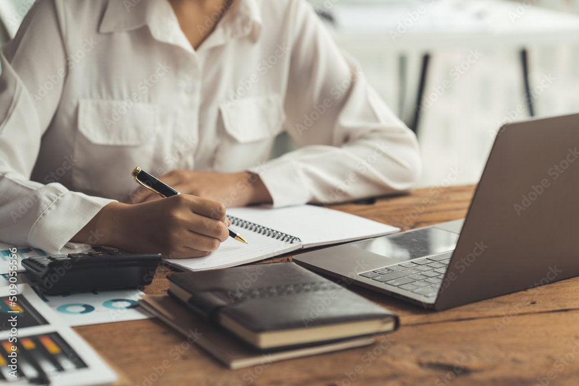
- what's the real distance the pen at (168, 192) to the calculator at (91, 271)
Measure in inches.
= 7
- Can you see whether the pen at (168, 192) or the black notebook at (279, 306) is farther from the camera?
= pen
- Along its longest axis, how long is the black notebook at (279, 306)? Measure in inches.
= 7
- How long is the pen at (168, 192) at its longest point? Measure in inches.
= 5
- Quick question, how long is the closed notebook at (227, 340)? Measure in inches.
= 7
